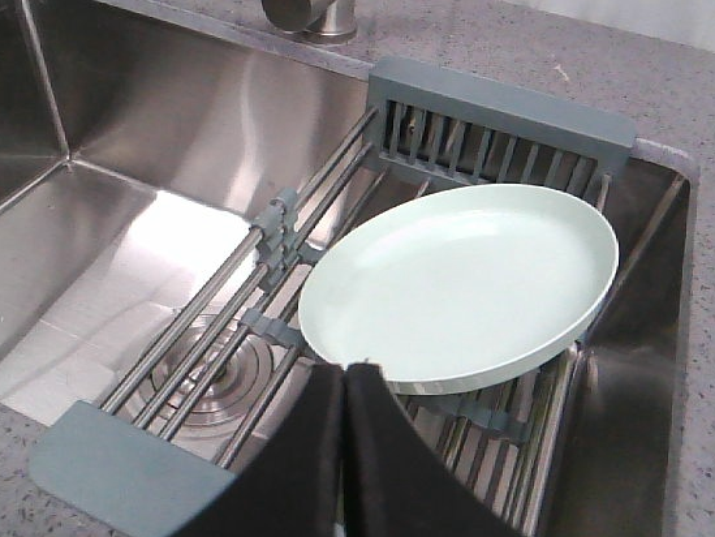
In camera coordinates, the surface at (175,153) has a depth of 624 mm.
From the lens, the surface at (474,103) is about 463 mm away.
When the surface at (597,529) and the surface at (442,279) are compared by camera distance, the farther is the surface at (442,279).
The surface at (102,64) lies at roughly 588 mm from the camera.
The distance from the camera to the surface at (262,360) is 519 mm.
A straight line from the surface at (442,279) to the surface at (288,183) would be 242 mm long.
